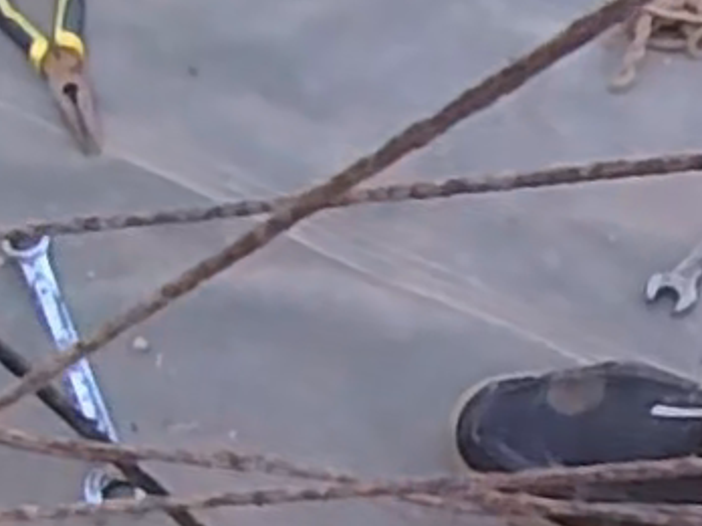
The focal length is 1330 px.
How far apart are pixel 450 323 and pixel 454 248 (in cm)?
5.4

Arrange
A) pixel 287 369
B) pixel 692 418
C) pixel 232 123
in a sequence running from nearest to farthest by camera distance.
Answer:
pixel 692 418, pixel 287 369, pixel 232 123

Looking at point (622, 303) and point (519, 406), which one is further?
point (622, 303)

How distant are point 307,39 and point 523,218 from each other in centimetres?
20.0

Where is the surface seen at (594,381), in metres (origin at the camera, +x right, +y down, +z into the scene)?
(0.125, 0.061, 0.677)

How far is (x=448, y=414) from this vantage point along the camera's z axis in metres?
0.701

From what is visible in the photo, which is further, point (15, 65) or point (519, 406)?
point (15, 65)

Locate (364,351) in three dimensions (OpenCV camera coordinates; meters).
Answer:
(0.007, 0.049, 0.740)

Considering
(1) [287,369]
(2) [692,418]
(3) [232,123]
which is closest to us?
(2) [692,418]

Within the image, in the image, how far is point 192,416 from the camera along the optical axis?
727 mm

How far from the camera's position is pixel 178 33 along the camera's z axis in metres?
0.892

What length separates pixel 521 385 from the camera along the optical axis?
0.691m

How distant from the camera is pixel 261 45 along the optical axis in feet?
2.902

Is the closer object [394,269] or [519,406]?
[519,406]

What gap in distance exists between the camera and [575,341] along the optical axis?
29.07 inches

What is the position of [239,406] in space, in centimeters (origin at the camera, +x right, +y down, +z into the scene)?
(-6.1, 7.8, 72.9)

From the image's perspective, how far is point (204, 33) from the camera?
35.27 inches

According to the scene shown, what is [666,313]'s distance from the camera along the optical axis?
0.743 meters

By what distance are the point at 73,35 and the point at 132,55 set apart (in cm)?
3.9

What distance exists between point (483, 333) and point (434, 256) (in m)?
0.062

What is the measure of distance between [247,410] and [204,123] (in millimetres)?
208

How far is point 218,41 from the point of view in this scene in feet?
2.920

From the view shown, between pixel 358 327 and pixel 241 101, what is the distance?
18.9 cm
